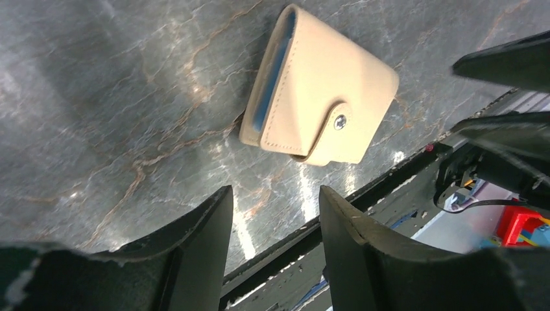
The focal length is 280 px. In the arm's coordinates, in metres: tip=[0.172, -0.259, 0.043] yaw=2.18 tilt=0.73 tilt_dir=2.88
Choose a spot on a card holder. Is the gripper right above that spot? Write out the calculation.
Card holder: pixel (325, 87)
Going straight down, the gripper lands at: (244, 166)
Offset right in the image ≈ 0.043 m
Offset up in the image ≈ 0.047 m
Image right, in the arm's axes = (cos(yaw), sin(yaw)) = (cos(2.18), sin(2.18)) = (-0.572, 0.820)
Image up, in the arm's axes = (-sin(yaw), cos(yaw)) = (-0.820, -0.572)
Move = offset right × image right + offset up × image up = 0.043 × (-0.572, 0.820) + 0.047 × (-0.820, -0.572) = (-0.063, 0.008) m
Target = tip + move = (0.172, -0.259) + (-0.063, 0.008) = (0.109, -0.251) m
Length of the move = √((-0.063)² + 0.008²) = 0.064 m
Lined up (within 0.02 m)? 0.064 ≥ 0.02, so no
